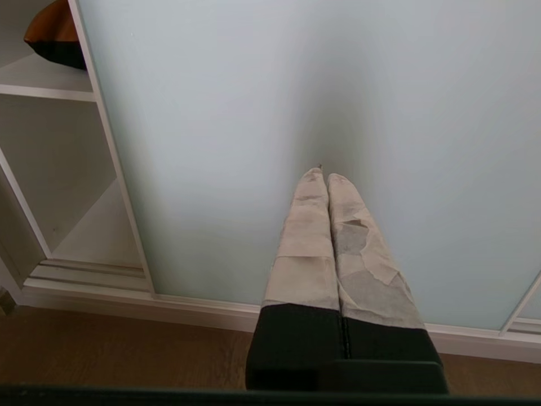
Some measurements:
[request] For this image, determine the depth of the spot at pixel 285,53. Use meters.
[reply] 0.501 meters
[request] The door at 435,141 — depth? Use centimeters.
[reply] 54.6 centimeters
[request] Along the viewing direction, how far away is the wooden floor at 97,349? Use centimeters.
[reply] 86.0 centimeters
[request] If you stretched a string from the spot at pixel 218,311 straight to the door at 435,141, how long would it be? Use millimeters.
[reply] 620 millimeters
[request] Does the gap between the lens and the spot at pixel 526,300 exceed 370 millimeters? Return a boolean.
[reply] true
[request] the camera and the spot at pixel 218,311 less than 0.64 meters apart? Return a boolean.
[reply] false
